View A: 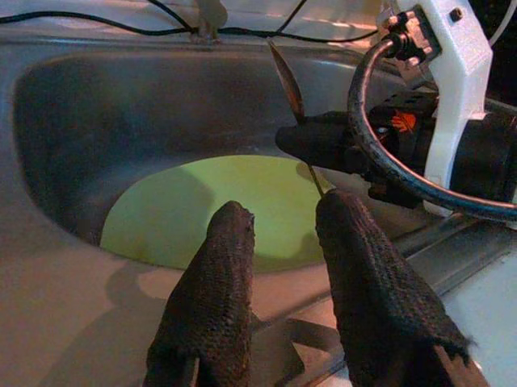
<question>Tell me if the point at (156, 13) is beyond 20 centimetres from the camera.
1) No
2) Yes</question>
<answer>2) Yes</answer>
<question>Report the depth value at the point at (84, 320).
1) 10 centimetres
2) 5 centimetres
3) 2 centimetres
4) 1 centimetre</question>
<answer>1) 10 centimetres</answer>
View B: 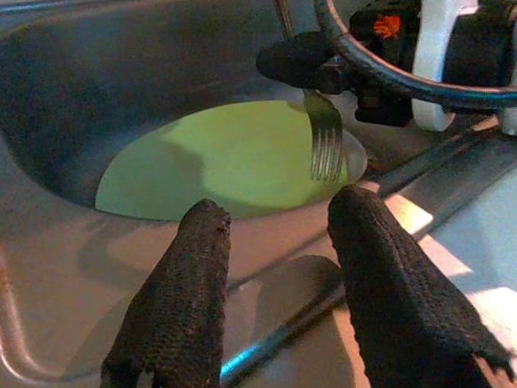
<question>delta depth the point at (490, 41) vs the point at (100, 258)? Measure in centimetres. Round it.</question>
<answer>3 centimetres</answer>
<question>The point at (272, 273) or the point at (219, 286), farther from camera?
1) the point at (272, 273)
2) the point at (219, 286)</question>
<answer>1) the point at (272, 273)</answer>
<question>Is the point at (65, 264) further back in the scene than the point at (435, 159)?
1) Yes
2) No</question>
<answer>2) No</answer>
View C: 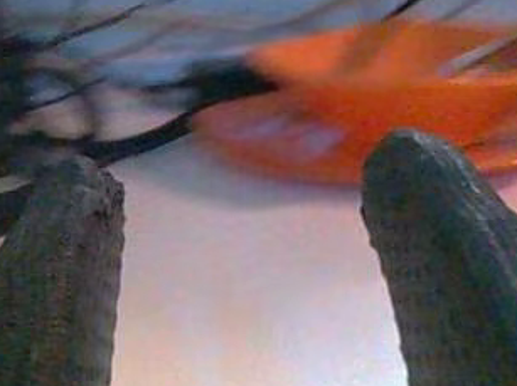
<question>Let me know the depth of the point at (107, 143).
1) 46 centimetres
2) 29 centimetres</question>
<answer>1) 46 centimetres</answer>
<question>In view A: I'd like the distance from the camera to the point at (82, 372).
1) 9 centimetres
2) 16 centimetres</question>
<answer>1) 9 centimetres</answer>
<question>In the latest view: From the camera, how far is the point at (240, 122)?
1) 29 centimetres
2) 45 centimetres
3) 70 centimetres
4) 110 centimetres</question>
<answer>2) 45 centimetres</answer>
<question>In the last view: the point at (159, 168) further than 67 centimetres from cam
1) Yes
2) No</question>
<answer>2) No</answer>
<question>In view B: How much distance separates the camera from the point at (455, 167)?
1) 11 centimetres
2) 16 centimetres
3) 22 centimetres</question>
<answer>2) 16 centimetres</answer>
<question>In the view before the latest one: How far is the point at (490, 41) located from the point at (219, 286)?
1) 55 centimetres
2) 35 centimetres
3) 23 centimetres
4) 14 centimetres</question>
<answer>4) 14 centimetres</answer>
